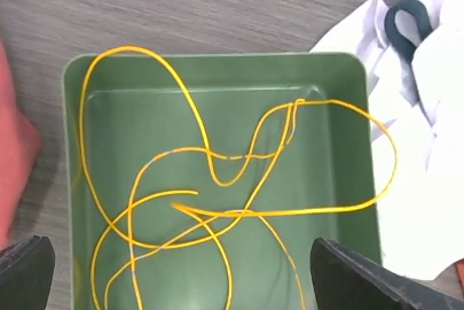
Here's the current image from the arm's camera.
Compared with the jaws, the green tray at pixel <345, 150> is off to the right.
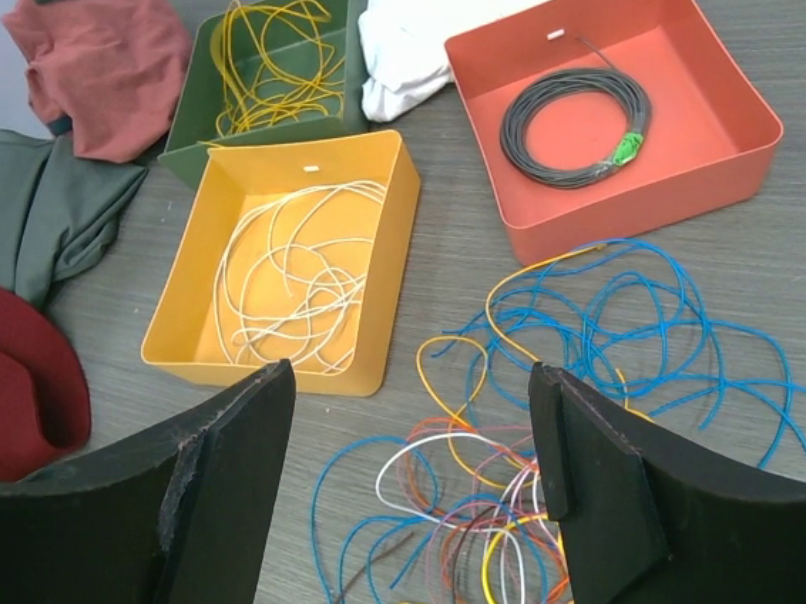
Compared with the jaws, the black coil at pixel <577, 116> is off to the right.
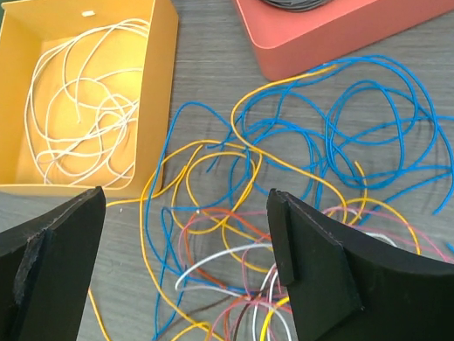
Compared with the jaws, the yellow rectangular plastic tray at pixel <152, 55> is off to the left.
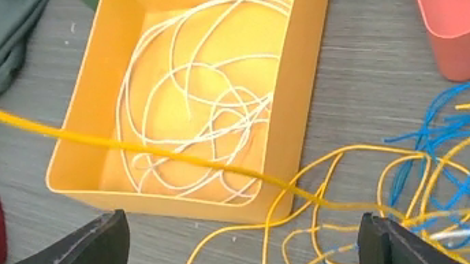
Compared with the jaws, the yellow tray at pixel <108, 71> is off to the left.
